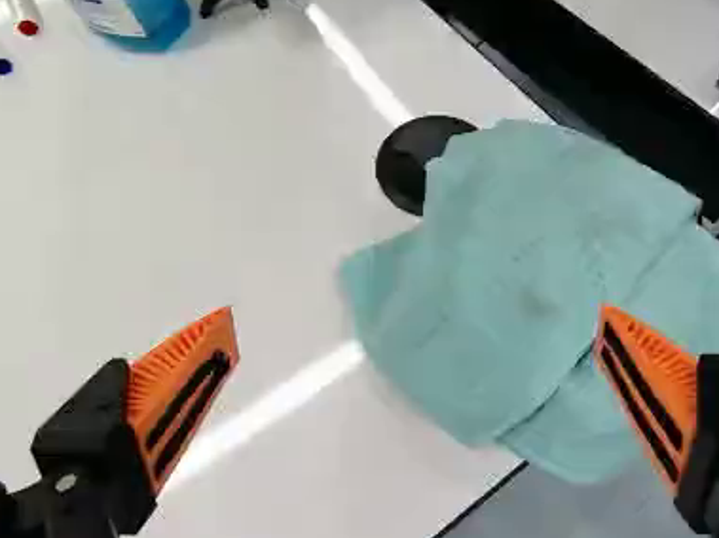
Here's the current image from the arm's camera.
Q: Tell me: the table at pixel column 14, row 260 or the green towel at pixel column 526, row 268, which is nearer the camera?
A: green towel
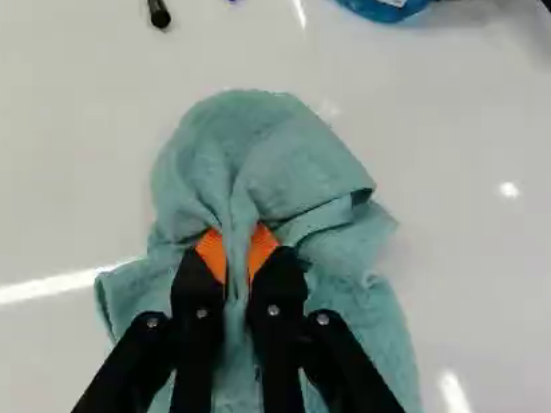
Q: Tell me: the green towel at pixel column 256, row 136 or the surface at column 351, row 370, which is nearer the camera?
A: surface at column 351, row 370
